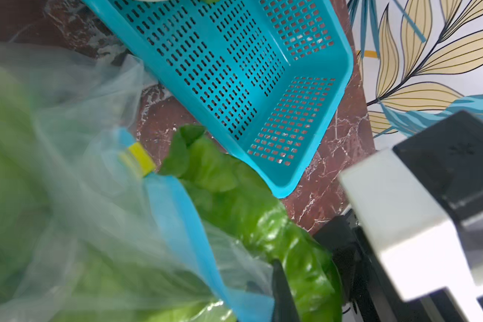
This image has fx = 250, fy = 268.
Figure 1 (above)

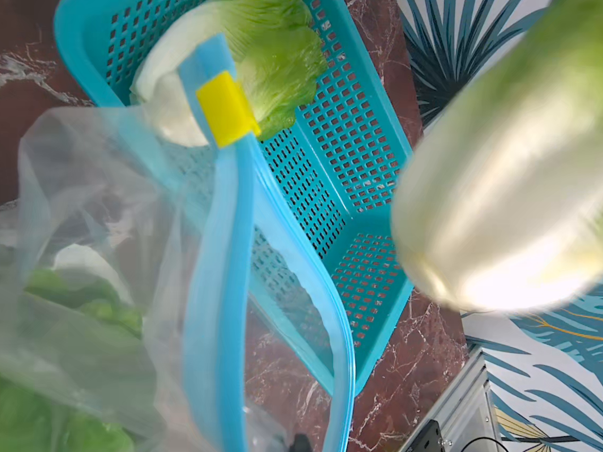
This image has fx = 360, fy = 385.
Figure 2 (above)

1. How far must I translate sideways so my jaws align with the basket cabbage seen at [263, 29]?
Left: 0.8 in.
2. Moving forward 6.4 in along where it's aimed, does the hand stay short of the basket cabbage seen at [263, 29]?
Yes.
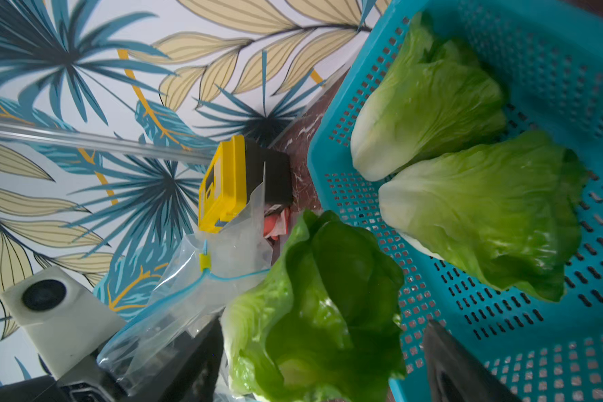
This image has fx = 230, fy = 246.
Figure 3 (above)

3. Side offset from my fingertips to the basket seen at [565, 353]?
Right: 7.8 in.
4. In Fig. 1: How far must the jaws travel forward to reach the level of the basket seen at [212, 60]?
11.7 in.
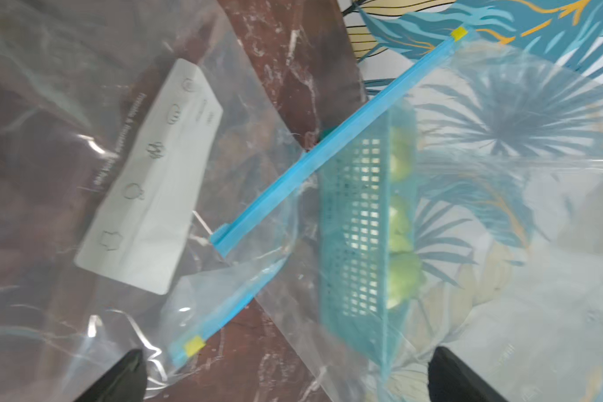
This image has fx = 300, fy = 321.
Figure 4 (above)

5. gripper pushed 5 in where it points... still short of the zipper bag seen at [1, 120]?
No.
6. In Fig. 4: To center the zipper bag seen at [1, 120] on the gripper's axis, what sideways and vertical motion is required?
Left: 5.0 in, then up: 2.2 in.
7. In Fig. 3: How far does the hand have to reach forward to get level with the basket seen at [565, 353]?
2.1 in.
